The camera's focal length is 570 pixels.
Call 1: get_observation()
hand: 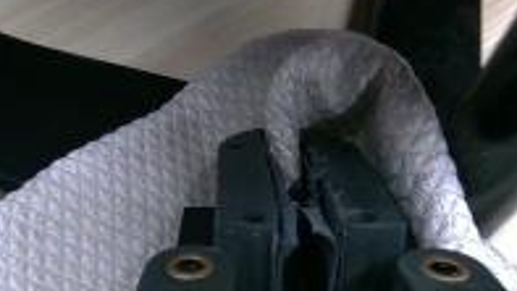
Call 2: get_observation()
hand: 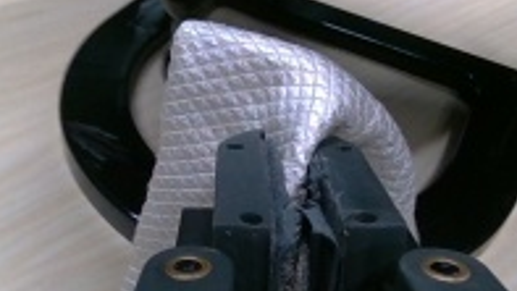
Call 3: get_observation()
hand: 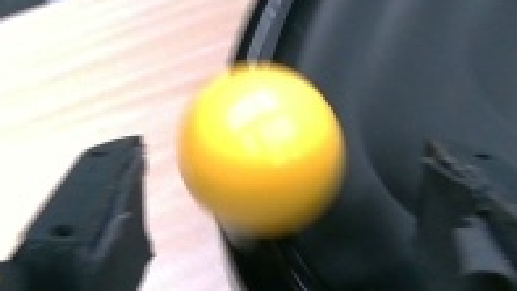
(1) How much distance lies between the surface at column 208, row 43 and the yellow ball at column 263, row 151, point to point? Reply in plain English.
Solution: 21.7 centimetres or so.
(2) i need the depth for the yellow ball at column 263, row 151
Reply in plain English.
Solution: Around 12.6 centimetres.
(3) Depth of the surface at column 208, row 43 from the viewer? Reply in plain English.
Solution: It's 33.1 centimetres away.
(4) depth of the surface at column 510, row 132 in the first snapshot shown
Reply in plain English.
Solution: Estimated at 9.5 centimetres.
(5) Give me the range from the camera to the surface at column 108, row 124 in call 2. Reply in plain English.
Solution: The camera is 29.4 centimetres from the surface at column 108, row 124 in call 2.
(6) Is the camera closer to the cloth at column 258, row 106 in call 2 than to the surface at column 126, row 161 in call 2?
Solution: yep
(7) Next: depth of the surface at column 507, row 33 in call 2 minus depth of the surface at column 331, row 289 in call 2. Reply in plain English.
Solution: Depth difference is 35.3 centimetres.
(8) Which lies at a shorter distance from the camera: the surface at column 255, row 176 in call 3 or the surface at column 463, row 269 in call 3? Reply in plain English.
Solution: Should be the surface at column 463, row 269 in call 3.
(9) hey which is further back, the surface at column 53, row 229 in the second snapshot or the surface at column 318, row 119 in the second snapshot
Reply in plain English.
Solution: It would be the surface at column 53, row 229 in the second snapshot.
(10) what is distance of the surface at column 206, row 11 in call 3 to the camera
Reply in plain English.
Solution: The depth is 35.0 centimetres.
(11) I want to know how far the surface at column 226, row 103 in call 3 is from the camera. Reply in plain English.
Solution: The camera is 13.1 centimetres from the surface at column 226, row 103 in call 3.
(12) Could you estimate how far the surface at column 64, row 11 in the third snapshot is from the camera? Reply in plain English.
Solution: 35.4 centimetres or so.
